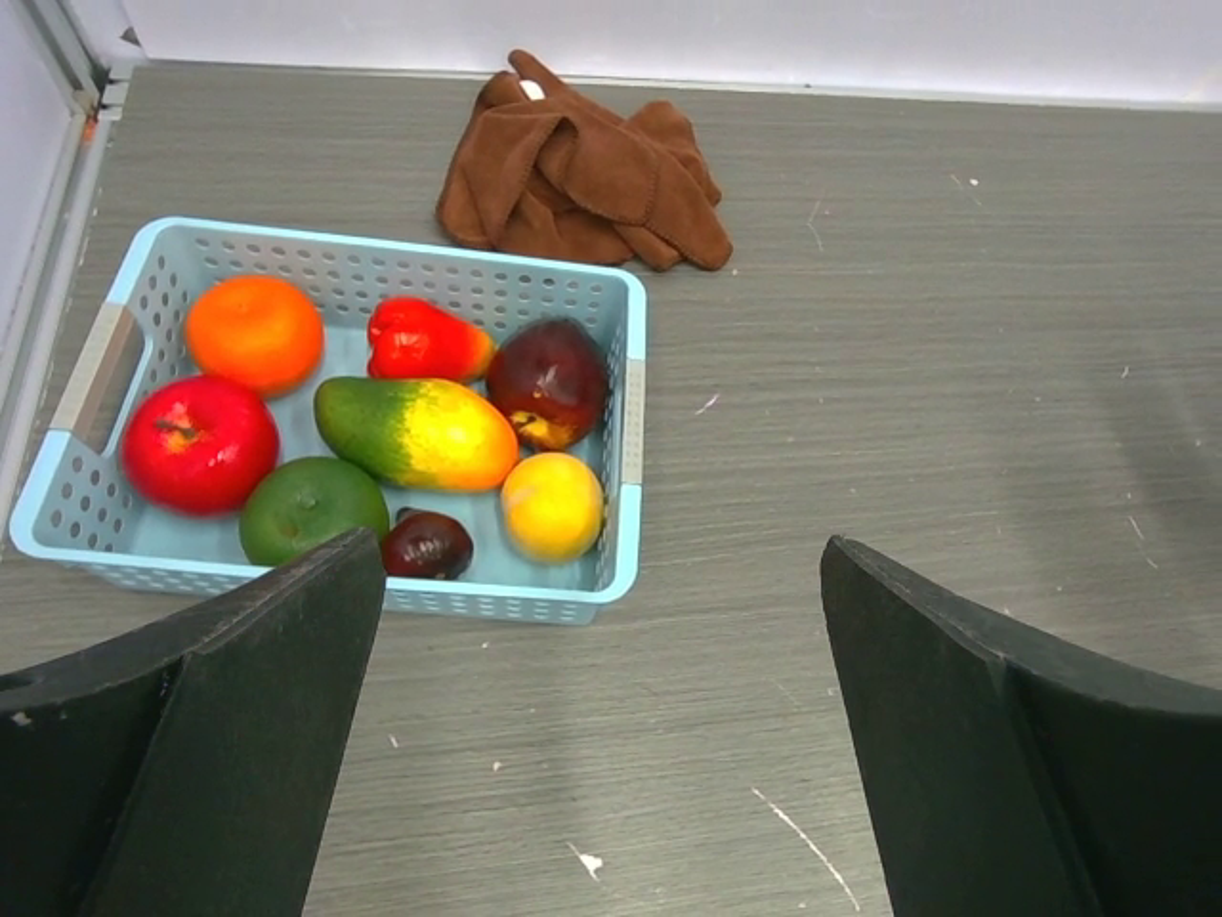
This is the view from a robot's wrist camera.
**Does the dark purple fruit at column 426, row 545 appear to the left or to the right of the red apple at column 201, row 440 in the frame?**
right

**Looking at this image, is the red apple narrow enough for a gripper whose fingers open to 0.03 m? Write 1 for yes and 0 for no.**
0

